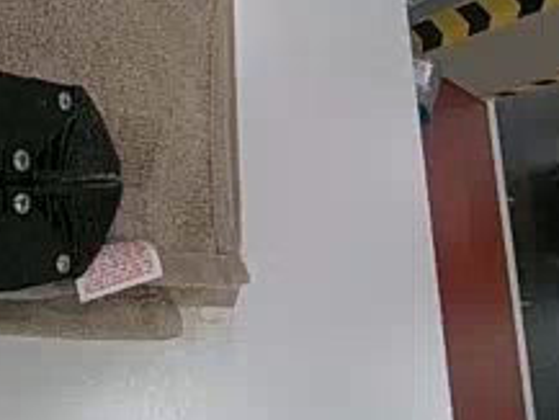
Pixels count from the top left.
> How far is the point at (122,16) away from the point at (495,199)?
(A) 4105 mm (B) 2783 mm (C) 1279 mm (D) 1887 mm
(B)
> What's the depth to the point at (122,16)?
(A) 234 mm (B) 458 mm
(A)
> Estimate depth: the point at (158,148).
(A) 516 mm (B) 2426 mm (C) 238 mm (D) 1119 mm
(C)
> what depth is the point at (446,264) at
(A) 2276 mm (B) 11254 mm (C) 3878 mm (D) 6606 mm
(A)
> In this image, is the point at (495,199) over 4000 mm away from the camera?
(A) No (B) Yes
(A)
